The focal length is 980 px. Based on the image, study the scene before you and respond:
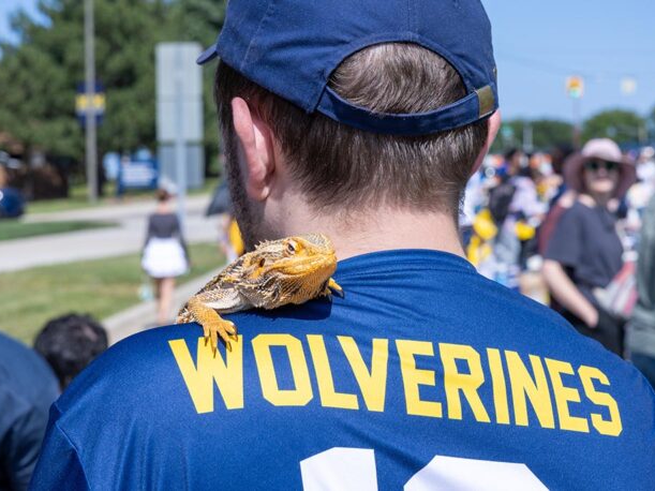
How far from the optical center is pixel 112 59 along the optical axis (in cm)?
4863

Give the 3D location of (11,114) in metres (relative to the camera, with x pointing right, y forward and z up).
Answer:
(-15.04, 47.34, 6.25)

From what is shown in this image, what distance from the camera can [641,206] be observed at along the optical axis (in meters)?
14.5

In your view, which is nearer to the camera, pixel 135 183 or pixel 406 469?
pixel 406 469

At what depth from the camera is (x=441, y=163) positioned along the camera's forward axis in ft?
4.55

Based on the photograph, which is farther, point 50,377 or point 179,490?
point 50,377

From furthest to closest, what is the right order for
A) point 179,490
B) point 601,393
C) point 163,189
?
point 163,189, point 601,393, point 179,490

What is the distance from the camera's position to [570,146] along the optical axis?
1202 cm

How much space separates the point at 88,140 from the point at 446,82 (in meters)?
45.9

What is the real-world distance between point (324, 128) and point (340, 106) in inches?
1.7

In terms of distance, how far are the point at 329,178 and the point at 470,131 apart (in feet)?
0.74

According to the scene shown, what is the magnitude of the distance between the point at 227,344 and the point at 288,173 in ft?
0.88

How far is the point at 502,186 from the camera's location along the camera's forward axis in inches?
508

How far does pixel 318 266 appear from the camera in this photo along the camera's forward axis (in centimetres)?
126

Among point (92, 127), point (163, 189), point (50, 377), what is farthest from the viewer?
point (92, 127)

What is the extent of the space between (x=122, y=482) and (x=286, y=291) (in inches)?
12.7

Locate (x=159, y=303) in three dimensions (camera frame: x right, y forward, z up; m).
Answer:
(-2.09, 12.30, -0.73)

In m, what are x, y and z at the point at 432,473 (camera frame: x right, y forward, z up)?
(0.13, 1.23, -0.29)

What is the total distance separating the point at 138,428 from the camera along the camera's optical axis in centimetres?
117

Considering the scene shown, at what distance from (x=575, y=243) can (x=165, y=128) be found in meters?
8.24

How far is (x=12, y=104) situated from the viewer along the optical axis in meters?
47.1

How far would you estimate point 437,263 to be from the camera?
54.4 inches

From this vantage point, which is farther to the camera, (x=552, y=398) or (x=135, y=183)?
(x=135, y=183)
